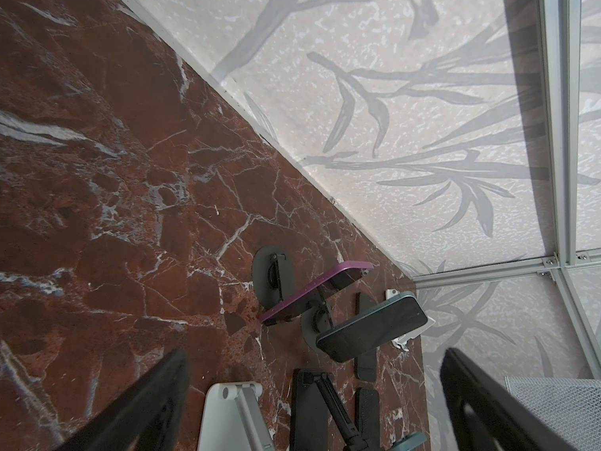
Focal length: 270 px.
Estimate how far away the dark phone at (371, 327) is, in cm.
36.9
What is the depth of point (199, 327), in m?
0.280
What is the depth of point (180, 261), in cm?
28.1
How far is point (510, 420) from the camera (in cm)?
6.4
